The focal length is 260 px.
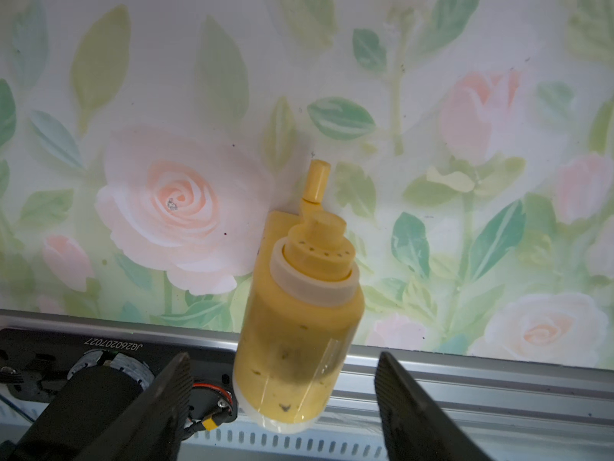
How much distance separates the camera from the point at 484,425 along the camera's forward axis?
0.24 m

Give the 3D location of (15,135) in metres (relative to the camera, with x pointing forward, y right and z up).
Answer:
(0.137, -0.172, 0.053)

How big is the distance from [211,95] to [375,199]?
0.11 meters

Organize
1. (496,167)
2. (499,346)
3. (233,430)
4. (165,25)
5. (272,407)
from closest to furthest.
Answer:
(272,407)
(165,25)
(496,167)
(499,346)
(233,430)

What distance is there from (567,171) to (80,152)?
283mm

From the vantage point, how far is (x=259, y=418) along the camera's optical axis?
0.11 m

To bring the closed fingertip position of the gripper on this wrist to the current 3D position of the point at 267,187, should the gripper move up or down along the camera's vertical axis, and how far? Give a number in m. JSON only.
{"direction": "up", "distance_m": 0.072}

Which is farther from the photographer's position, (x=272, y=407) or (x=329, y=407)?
(x=329, y=407)

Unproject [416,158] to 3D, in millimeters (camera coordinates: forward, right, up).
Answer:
(152, 61, 39)

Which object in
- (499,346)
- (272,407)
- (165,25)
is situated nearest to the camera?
(272,407)

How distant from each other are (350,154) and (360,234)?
0.05 meters

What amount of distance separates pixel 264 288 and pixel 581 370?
274 mm

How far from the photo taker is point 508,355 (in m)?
0.21

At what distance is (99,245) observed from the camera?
16.5 cm

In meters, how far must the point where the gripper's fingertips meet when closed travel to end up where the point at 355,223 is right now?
0.09

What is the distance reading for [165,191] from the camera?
15.3 centimetres

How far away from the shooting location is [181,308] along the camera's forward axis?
187 millimetres

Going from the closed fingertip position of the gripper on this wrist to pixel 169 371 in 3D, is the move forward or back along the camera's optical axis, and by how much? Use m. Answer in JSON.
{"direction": "back", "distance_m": 0.017}

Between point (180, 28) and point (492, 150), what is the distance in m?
0.18

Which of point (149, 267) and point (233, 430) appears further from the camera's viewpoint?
point (233, 430)

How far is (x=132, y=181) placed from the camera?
0.15 m

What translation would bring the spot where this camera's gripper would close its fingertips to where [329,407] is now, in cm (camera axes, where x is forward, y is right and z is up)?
(13.2, 2.6, -9.4)

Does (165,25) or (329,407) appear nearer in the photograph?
(165,25)

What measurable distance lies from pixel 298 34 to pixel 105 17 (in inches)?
3.84

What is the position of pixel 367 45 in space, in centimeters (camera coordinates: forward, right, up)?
(13.0, 3.0, 8.7)

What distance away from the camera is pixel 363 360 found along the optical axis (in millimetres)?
211

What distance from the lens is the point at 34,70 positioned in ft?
0.41
